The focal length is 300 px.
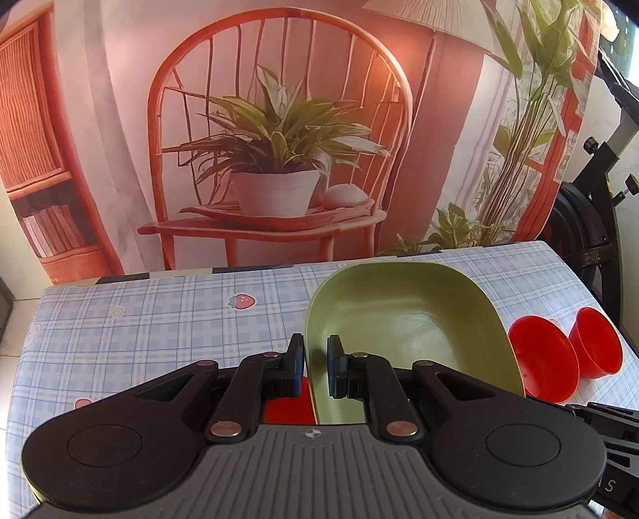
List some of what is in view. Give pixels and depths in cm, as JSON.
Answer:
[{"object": "green plate", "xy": [407, 331], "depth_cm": 17.8}, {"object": "red bowl", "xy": [288, 407], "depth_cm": 22.3}, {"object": "blue checked cloth", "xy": [160, 319], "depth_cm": 31.2}]

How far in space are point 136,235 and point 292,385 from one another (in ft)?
1.677

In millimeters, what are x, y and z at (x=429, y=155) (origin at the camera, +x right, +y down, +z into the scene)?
(209, -206, 484)

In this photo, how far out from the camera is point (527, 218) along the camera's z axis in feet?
2.055

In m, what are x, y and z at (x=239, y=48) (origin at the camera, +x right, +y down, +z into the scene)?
(-0.094, -0.284, 0.297)

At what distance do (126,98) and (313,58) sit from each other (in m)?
0.265

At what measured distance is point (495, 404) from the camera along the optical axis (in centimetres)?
6.2

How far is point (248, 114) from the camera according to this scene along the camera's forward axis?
370 millimetres

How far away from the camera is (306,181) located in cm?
47.0

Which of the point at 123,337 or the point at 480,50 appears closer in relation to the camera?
the point at 123,337

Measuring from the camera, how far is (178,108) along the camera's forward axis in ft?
1.111

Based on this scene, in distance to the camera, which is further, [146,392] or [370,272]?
[370,272]

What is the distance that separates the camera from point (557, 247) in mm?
682

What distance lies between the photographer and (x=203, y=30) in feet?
0.870

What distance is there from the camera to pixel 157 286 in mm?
351

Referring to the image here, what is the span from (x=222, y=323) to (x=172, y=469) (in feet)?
0.936

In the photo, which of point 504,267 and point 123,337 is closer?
point 123,337

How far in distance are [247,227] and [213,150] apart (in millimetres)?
155
